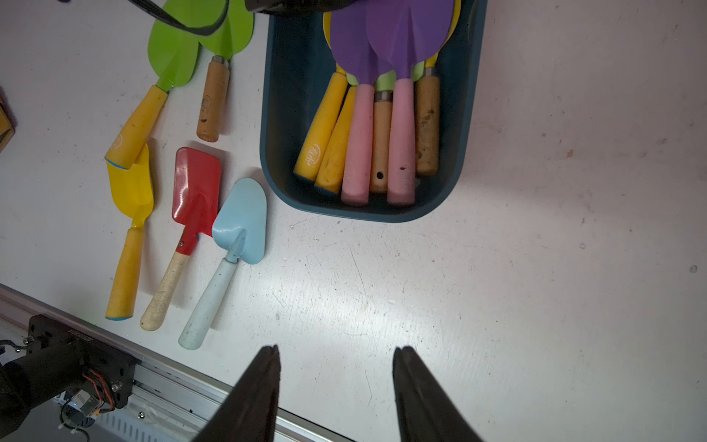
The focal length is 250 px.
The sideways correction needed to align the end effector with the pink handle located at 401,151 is 0.051 meters right.
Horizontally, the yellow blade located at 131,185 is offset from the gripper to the left.
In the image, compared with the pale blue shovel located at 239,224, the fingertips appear lower.
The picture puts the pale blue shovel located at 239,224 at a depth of 0.292 meters.
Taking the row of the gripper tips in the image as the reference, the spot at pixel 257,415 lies below it.
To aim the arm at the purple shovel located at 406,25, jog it 0.053 meters right and 0.133 meters up.
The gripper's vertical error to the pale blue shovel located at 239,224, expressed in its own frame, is 0.047 meters down.
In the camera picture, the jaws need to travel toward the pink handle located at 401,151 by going up.
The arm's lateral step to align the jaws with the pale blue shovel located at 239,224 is 0.123 meters left.
